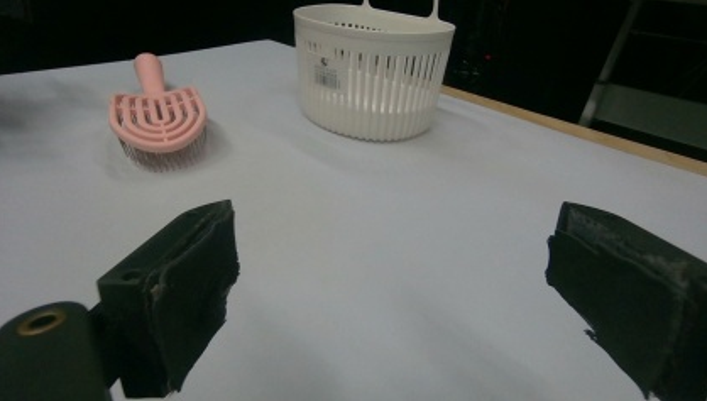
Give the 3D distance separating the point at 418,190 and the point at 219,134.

roughly 20.0 centimetres

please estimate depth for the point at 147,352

roughly 6.3 centimetres

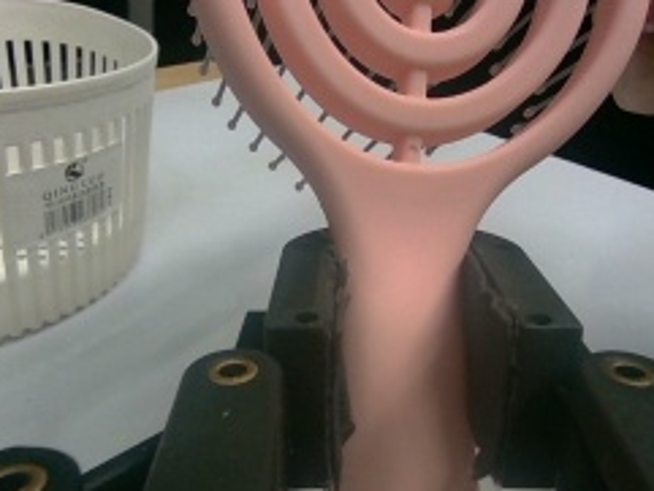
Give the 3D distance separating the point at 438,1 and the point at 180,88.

roughly 47.6 centimetres

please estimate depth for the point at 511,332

roughly 7.3 centimetres

